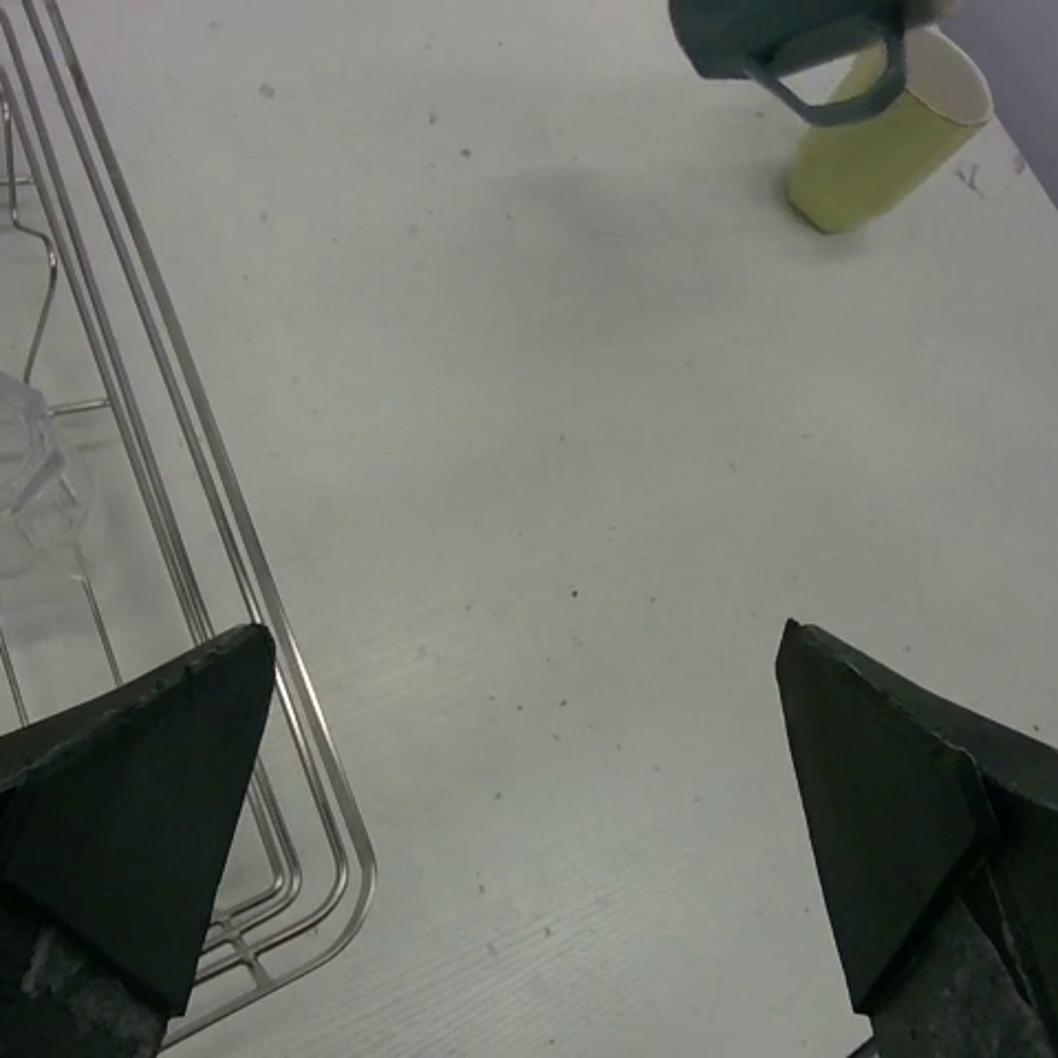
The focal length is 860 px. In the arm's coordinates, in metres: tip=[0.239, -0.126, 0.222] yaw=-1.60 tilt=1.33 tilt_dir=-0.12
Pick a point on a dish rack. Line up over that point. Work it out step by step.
Dish rack: pixel (9, 281)
Spot straight below the gripper: (334, 834)
Error right in the image: about -0.160 m
Error up in the image: about 0.210 m
Image right, in the arm's axes = (cos(yaw), sin(yaw)) = (cos(-1.60), sin(-1.60)) = (-0.029, -1.000)
Image up, in the arm's axes = (-sin(yaw), cos(yaw)) = (1.000, -0.029)
Move = error right * image right + error up * image up = -0.160 * (-0.029, -1.000) + 0.210 * (1.000, -0.029) = (0.215, 0.154) m
Goal = tip + move = (0.239, -0.126) + (0.215, 0.154) = (0.454, 0.028) m
Distance to move = sqrt(0.215^2 + 0.154^2) = 0.264 m
Lined up to begin with (within 0.02 m)? 0.264 >= 0.02, so no
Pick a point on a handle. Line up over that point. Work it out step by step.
Handle: pixel (838, 109)
Spot straight below the gripper: (334, 834)
Error right in the image: about 0.174 m
Error up in the image: about 0.316 m
Image right, in the arm's axes = (cos(yaw), sin(yaw)) = (cos(-1.60), sin(-1.60)) = (-0.029, -1.000)
Image up, in the arm's axes = (-sin(yaw), cos(yaw)) = (1.000, -0.029)
Move = error right * image right + error up * image up = 0.174 * (-0.029, -1.000) + 0.316 * (1.000, -0.029) = (0.311, -0.183) m
Goal = tip + move = (0.239, -0.126) + (0.311, -0.183) = (0.550, -0.309) m
Distance to move = sqrt(0.311^2 + (-0.183)^2) = 0.361 m
Lined up to begin with (within 0.02 m)? 0.361 >= 0.02, so no
